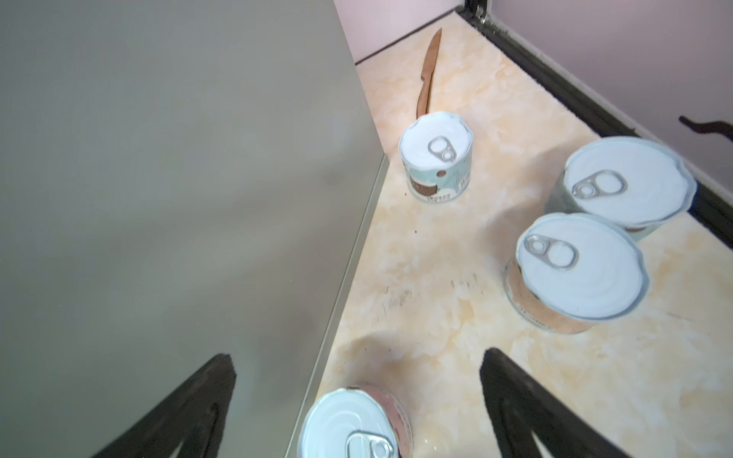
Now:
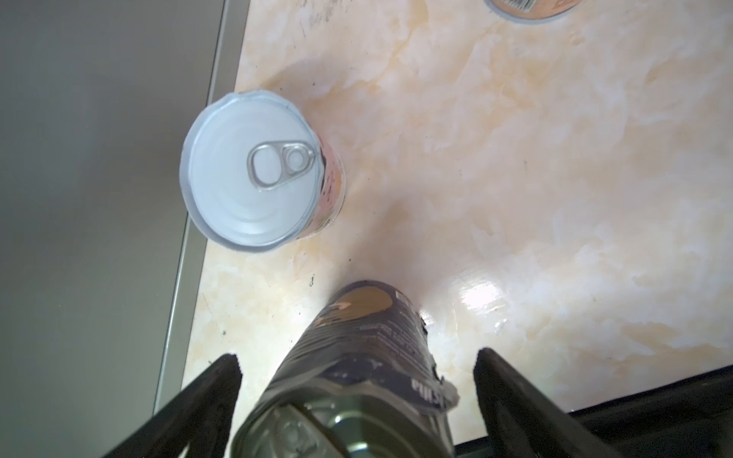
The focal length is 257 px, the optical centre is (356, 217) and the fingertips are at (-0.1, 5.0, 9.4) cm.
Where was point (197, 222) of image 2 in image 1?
out of view
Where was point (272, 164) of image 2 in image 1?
[362, 451]
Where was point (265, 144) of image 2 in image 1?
[358, 432]
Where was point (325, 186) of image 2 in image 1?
out of view
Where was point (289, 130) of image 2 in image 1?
[376, 424]
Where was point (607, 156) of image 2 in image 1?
out of view
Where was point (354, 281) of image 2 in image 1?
out of view
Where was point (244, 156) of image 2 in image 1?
[343, 440]
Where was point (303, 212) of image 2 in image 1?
out of view
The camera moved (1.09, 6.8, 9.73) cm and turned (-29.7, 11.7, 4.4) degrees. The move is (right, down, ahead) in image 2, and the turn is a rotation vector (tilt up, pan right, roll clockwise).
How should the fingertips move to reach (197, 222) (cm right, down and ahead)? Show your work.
In image 1: out of view, so can't triangulate
Depth ≈ 12.9 cm
Right of the camera = (x - centre x) · depth / focal length = (197 - 356) · 12.9 / 257 = -8.0 cm
Down from the camera = (y - centre y) · depth / focal length = (222 - 217) · 12.9 / 257 = 0.3 cm
Offset = (right, down, depth) - fingertips = (-8.0, 0.3, 12.9) - (-0.1, 5.0, 9.4) = (-7.9, -4.7, 3.5) cm
Between the fingers? no
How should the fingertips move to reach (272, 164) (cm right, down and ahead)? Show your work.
In image 1: (362, 451)
Lens distortion: small, but non-square pixels can throw off triangulation
Depth ≈ 12.5 cm
Right of the camera ≈ -4.1 cm
Down from the camera ≈ -2.4 cm
Offset = (right, down, depth) - fingertips = (-4.1, -2.4, 12.5) - (-0.1, 5.0, 9.4) = (-4.0, -7.4, 3.1) cm
Between the fingers? no
